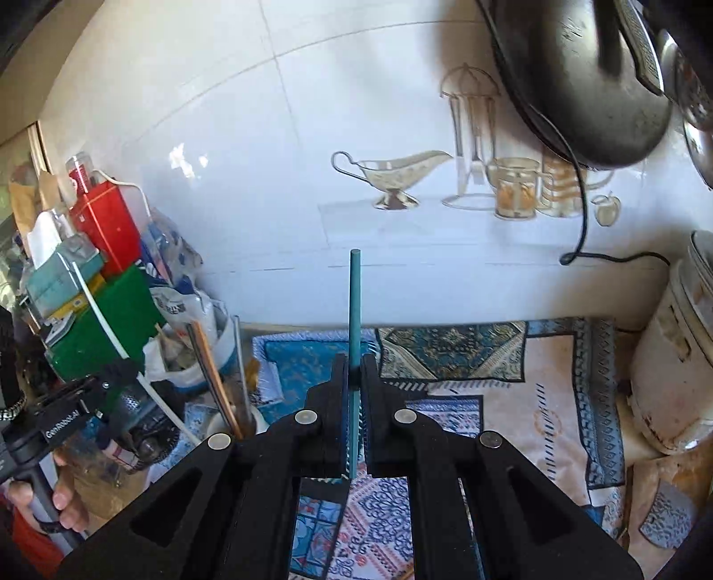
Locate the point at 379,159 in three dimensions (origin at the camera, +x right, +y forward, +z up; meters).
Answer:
(0.035, 0.278, 0.151)

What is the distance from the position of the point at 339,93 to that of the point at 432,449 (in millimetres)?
310

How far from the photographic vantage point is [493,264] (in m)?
0.324

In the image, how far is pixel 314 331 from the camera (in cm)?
46.6

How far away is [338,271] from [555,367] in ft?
1.266

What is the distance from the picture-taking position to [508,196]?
0.262 meters

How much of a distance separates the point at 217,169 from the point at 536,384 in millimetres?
578

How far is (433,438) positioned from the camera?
67 millimetres

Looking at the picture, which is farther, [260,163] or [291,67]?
[260,163]

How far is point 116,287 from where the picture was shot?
1.301ft

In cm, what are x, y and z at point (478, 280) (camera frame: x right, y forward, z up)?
(17.6, 34.5, 2.0)

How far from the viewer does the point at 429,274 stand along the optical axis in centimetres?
36.1

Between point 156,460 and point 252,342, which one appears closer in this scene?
point 156,460

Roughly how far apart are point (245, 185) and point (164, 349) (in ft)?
1.188

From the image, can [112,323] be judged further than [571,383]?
Yes

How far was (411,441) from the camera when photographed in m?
0.069

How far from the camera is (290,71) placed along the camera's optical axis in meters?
0.225

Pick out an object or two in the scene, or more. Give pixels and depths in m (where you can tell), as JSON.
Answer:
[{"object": "tabletop", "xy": [513, 402], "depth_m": 0.334}, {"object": "cup", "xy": [250, 420], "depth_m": 0.317}, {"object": "teal chopstick", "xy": [354, 304]}]
